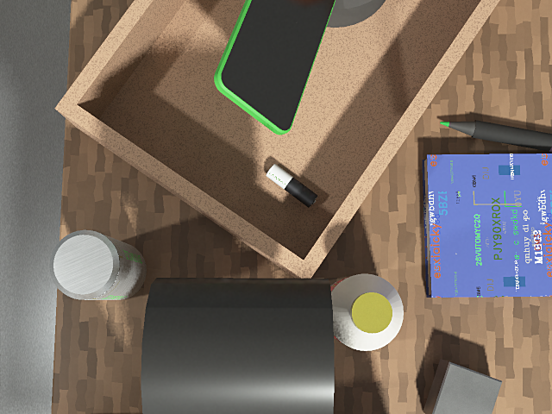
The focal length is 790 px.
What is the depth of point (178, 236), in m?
0.730
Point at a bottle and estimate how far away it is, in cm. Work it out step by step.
Location: (366, 311)
Endpoints: (365, 273), (370, 349)
Size in pixels = √((370 − 365)² + (349 − 273)²) = 76 px
Physical size ≈ 5.9 cm
Distance = focal length × physical size / size in pixels = 790 × 5.9 / 76 = 61.3 cm
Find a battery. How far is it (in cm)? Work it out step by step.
Location: (291, 185)
Endpoints: (269, 169), (314, 202)
Size in pixels = √((314 − 269)² + (202 − 169)²) = 56 px
Physical size ≈ 5.1 cm
Distance = focal length × physical size / size in pixels = 790 × 5.1 / 56 = 71.9 cm
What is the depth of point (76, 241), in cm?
59.6
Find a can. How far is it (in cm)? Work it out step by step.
Location: (97, 266)
Endpoints: (98, 233), (98, 299)
Size in pixels = 299 − 233 = 66 px
Physical size ≈ 5.0 cm
Distance = focal length × physical size / size in pixels = 790 × 5.0 / 66 = 59.8 cm
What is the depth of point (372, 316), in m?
0.578
